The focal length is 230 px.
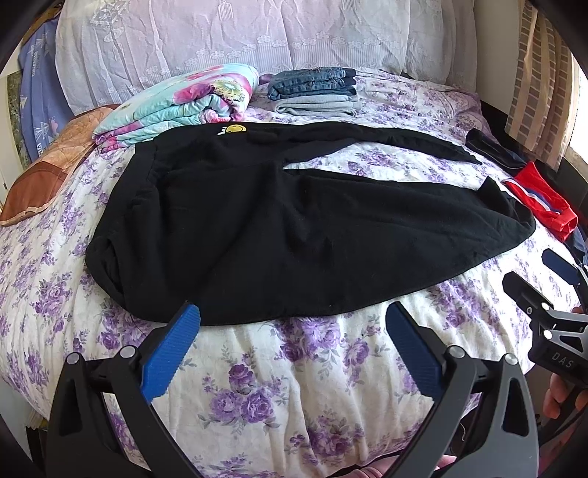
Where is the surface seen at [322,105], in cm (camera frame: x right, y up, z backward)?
(8.1, 36.6, -52.3)

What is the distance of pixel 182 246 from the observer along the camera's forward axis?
191 mm

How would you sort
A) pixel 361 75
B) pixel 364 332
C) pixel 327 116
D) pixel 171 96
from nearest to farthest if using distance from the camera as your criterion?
pixel 364 332, pixel 171 96, pixel 327 116, pixel 361 75

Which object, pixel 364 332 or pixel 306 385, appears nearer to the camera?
pixel 306 385

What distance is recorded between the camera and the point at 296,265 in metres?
0.194

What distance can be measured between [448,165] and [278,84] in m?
0.462

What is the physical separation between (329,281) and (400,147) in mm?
377

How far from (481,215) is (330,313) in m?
0.266

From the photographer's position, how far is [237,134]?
1.192 ft

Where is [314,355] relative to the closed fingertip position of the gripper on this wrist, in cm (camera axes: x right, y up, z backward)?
(1.6, -4.5, -1.5)

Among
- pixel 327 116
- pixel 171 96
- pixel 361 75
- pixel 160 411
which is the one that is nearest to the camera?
pixel 160 411

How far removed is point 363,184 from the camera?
279mm

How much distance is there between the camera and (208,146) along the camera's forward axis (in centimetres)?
31.5

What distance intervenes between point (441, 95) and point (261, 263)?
979 mm

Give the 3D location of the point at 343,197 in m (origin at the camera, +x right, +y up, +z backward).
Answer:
(0.061, 0.053, -0.262)

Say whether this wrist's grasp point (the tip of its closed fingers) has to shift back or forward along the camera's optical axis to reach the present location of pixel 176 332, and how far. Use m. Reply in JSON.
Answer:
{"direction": "back", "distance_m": 0.046}

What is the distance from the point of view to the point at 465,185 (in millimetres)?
331

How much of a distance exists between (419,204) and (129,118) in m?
0.640

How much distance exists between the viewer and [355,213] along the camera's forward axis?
246 millimetres

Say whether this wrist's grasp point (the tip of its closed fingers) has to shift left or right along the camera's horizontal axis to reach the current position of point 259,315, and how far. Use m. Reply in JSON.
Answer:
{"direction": "left", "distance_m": 0.023}

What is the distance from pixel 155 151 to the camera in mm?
303

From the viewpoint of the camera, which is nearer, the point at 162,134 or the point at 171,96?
the point at 162,134

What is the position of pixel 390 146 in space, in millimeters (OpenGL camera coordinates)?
(205, 199, -410)

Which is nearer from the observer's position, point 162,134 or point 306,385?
point 306,385

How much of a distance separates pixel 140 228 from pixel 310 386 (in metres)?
0.207

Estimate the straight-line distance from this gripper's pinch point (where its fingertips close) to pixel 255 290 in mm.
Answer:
49

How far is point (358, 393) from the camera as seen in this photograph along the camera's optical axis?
0.130 metres
